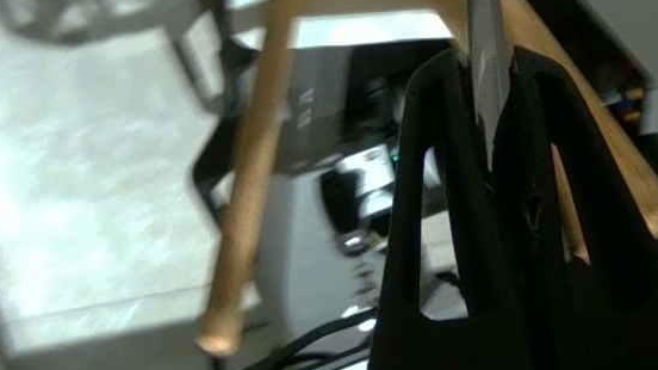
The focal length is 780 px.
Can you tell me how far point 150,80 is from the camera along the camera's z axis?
0.923m

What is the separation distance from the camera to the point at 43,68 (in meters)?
0.889

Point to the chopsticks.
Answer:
(274, 62)

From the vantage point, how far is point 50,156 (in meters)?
0.977

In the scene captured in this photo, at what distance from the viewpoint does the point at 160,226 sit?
1098 mm

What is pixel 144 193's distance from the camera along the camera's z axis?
1049mm

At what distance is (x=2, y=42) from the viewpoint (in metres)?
0.857

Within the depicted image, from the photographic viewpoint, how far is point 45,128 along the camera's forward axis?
3.108 feet
